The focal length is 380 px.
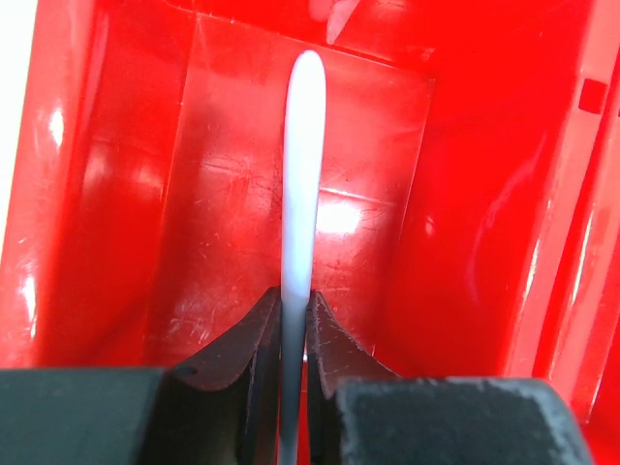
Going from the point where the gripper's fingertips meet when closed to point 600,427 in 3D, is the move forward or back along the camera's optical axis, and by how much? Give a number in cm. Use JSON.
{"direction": "forward", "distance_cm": 3.5}

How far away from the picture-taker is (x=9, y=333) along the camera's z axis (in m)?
0.07

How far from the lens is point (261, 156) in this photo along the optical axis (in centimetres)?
14.9

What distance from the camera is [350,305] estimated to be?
0.16m

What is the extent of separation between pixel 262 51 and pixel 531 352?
0.13 meters

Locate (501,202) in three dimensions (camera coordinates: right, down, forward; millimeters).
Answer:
(50, -9, 101)

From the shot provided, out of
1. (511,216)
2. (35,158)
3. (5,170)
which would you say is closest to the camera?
(35,158)

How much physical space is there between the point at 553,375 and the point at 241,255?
0.361ft

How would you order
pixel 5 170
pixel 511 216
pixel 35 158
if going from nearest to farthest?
pixel 35 158, pixel 511 216, pixel 5 170

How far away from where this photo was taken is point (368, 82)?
0.15 meters

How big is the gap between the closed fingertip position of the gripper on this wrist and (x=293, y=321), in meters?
0.03

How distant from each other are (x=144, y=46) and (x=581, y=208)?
116mm

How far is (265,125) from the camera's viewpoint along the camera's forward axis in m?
0.15

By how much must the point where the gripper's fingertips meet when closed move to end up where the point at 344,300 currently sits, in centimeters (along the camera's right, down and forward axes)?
(2.0, 0.3, 1.2)

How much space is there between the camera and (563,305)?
3.52 inches

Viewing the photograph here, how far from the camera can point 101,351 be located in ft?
0.35

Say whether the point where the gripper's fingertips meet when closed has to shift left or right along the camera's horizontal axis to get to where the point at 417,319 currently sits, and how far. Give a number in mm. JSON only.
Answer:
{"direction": "right", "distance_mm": 44}

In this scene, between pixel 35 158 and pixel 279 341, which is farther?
pixel 279 341

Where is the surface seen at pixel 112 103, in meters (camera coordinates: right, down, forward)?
(-0.046, -0.030, 0.085)

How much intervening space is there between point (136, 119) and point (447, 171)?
0.329 ft

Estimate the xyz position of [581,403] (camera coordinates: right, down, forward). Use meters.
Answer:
(0.132, 0.083, 0.185)

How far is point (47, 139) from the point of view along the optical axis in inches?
2.75

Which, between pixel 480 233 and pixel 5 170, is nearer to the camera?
pixel 480 233

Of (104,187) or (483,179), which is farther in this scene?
(483,179)

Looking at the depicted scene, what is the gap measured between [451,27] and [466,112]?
0.088 ft

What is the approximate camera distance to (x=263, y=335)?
95mm

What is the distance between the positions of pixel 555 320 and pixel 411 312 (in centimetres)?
5.5
